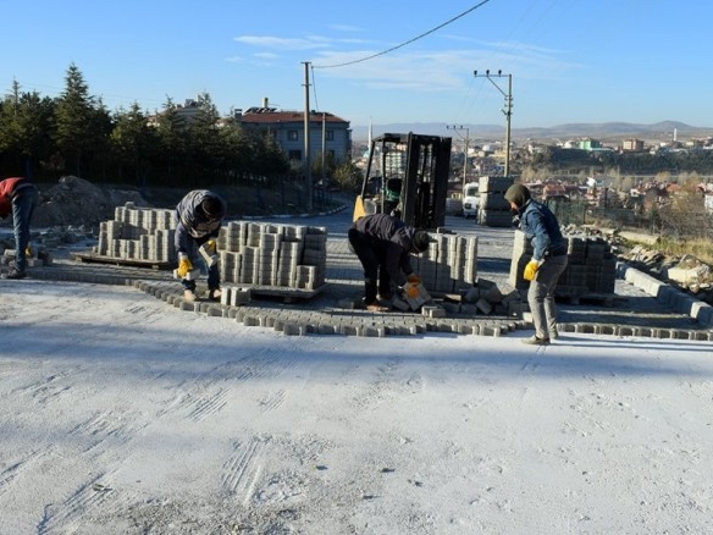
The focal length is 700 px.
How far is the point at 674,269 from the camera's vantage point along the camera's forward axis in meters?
15.0

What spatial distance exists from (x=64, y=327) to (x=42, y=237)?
8061 mm

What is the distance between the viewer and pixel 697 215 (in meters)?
22.3

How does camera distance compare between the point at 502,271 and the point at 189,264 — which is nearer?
the point at 189,264

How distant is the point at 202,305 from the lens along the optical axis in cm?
861

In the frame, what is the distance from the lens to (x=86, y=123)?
27949 millimetres

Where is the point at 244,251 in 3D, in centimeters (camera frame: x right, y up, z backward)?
(-154, 23, -962)

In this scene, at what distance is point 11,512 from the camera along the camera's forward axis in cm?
375

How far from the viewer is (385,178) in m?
13.8

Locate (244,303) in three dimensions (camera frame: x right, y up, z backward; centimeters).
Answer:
(-143, -46, -893)

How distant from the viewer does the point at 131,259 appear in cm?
1167

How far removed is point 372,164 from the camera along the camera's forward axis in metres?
14.7

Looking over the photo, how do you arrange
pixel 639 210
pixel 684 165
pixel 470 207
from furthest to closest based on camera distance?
pixel 684 165, pixel 470 207, pixel 639 210

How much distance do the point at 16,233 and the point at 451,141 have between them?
8.01 metres

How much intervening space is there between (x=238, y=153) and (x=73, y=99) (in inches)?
425

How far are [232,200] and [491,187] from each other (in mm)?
13075

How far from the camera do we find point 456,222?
34.3 meters

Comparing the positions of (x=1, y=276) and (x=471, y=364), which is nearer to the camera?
(x=471, y=364)

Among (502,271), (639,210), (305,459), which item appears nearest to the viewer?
(305,459)

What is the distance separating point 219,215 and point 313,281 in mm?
1577

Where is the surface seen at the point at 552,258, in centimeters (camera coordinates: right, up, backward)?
(216, 10, -768)

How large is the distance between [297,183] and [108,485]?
1880 inches

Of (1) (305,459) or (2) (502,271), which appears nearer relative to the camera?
(1) (305,459)
